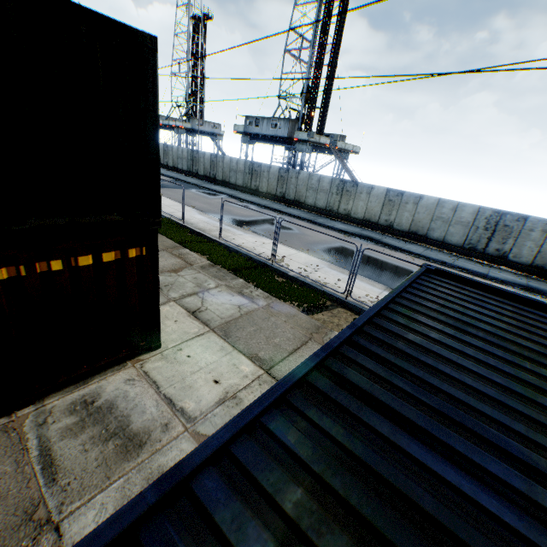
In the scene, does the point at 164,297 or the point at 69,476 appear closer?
the point at 69,476

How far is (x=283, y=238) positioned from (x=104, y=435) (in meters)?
14.0

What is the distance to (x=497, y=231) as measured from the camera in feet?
57.3

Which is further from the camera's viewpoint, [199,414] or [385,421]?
[199,414]

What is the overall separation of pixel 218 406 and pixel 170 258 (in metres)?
7.63

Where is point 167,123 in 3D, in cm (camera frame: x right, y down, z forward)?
(-2024, -2854, 5203)

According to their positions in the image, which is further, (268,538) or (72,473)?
(72,473)

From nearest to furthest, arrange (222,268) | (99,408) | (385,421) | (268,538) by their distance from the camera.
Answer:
(268,538) → (385,421) → (99,408) → (222,268)

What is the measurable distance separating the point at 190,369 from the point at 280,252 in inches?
353

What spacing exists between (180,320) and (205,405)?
118 inches

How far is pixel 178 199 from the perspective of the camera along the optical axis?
76.5 ft

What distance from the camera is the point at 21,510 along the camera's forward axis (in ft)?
11.6

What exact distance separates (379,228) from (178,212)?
15.5m

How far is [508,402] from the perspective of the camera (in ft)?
8.26

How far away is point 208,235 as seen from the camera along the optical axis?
1502cm

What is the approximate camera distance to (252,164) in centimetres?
2941

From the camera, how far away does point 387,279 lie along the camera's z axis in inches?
532

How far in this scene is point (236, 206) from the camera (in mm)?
24250

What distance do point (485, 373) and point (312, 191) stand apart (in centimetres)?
2422

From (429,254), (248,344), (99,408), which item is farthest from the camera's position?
(429,254)

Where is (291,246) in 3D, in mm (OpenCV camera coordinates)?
(1076, -1577, 16016)

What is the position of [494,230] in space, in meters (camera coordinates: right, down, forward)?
(14.16, -2.77, 17.53)

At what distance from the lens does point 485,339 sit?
11.5 ft
